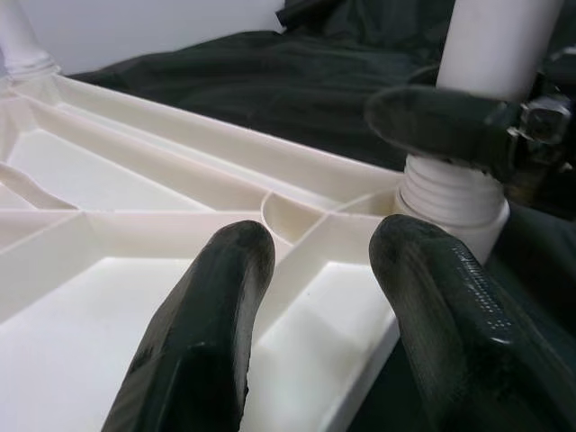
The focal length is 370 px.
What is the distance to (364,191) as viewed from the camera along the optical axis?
187 mm

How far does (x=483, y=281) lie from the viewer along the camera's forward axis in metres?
0.064

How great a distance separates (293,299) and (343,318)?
0.023 m

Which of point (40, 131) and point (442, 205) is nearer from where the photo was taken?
point (442, 205)

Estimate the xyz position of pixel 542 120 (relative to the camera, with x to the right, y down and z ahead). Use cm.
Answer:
(7.5, -2.9, 11.0)

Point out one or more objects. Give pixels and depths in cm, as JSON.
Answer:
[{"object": "threaded leg socket", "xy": [450, 198], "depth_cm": 14.9}]

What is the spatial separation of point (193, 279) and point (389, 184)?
0.134 meters

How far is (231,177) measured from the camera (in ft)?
0.676

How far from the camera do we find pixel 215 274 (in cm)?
6.8

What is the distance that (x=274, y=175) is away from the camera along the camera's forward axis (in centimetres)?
22.1

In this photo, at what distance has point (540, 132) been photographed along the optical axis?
0.111 meters

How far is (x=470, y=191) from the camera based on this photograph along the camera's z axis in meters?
0.145

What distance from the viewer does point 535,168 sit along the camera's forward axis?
0.385ft

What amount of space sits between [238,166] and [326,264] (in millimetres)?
99

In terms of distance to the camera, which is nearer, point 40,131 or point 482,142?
point 482,142

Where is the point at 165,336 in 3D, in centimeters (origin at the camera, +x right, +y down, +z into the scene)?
(-2.1, 2.0, 5.9)

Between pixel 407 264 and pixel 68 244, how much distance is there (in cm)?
17.1

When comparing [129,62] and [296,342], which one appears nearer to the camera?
[296,342]
